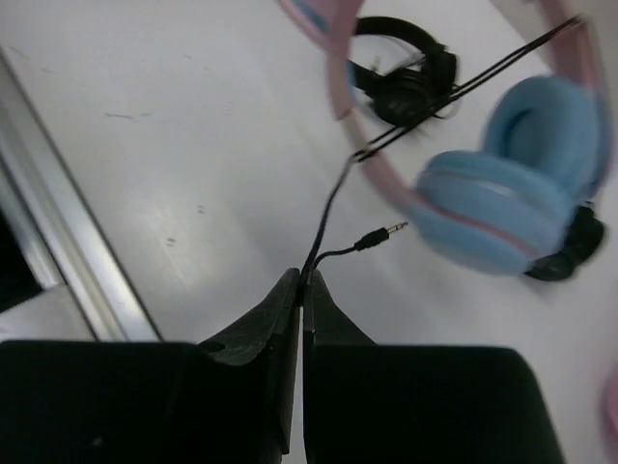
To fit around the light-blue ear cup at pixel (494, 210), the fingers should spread 11.6 cm.
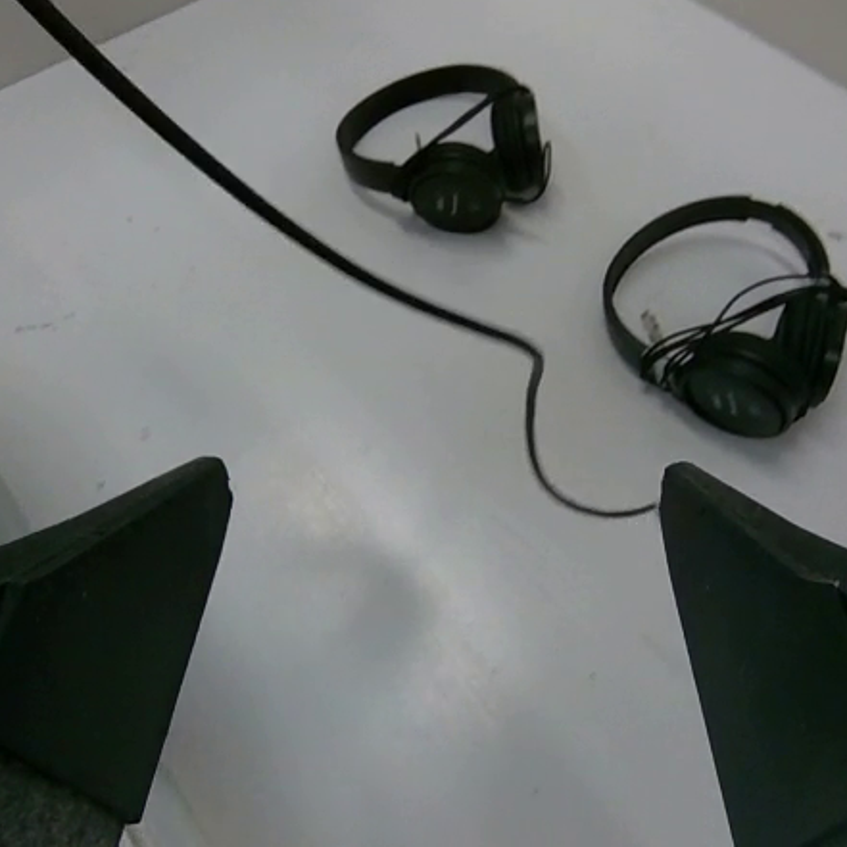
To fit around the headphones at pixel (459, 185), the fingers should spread 13.6 cm.
